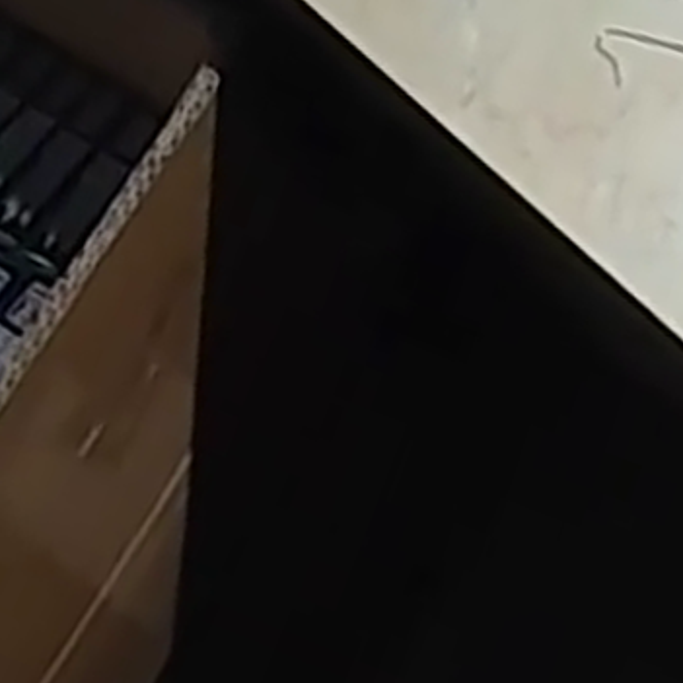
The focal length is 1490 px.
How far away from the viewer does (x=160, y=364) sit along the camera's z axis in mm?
502

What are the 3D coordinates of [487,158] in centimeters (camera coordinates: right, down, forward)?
(3.6, -4.5, 36.4)

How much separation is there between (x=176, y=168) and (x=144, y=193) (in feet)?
0.045

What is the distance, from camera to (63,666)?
0.545 m

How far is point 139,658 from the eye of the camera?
24.09 inches

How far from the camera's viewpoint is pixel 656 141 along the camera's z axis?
14.19 inches

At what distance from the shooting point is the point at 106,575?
1.786 feet

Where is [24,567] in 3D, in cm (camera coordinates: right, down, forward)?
(-9.6, 6.8, 48.0)

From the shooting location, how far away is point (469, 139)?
367 mm

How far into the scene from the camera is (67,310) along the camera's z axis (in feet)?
1.390

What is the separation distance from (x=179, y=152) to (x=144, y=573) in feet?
0.623

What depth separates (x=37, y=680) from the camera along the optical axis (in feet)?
1.754

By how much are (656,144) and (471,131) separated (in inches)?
1.82

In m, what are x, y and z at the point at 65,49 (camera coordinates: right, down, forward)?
(-0.105, -0.112, 0.577)

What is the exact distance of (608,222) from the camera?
35.4cm

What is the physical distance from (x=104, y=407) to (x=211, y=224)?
6.5 cm
